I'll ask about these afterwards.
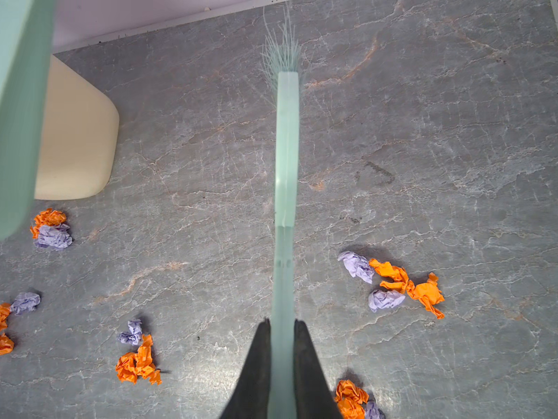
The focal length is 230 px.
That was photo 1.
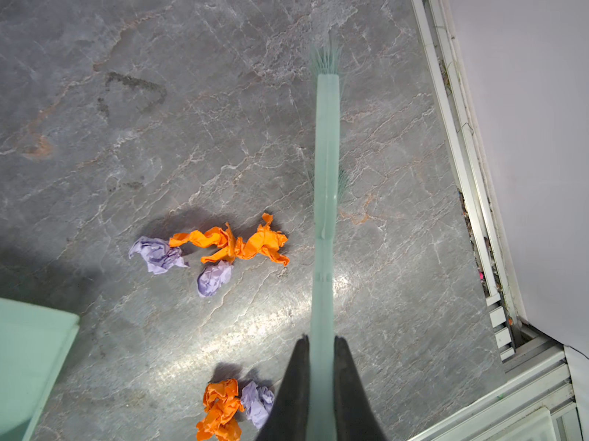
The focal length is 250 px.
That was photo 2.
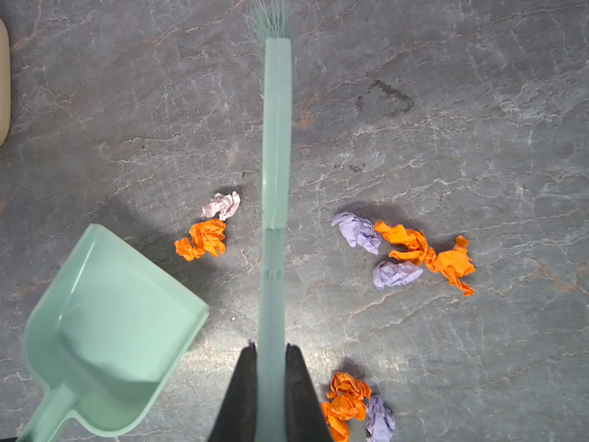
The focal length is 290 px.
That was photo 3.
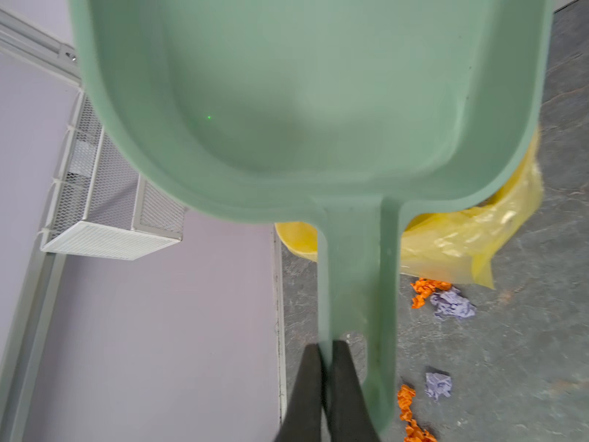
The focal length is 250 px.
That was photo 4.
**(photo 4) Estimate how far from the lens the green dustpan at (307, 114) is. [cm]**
The z-distance from the camera to the green dustpan at (307, 114) is 10.8 cm.

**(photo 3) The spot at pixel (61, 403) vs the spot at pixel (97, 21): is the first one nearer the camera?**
yes

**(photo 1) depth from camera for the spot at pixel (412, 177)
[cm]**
The z-distance from the camera to the spot at pixel (412, 177) is 30.3 cm.

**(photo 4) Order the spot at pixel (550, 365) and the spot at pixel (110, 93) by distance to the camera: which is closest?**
The spot at pixel (550, 365) and the spot at pixel (110, 93) differ in depth, and the closer of them is the spot at pixel (110, 93).

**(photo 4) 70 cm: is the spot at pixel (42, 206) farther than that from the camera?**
no

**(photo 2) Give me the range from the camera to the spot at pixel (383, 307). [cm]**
The depth of the spot at pixel (383, 307) is 24.5 cm.

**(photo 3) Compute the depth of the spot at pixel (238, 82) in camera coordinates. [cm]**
The z-distance from the camera to the spot at pixel (238, 82) is 28.2 cm.

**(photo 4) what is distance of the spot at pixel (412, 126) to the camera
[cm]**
The camera is separated from the spot at pixel (412, 126) by 11.2 cm.

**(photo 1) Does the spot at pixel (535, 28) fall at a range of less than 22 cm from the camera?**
no

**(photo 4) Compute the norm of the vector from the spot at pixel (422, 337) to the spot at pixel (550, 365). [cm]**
Taking depth into account, the spot at pixel (422, 337) and the spot at pixel (550, 365) are 14.8 cm apart.

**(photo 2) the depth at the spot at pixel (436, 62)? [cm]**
Along the camera's viewing axis, the spot at pixel (436, 62) is 21.2 cm out.

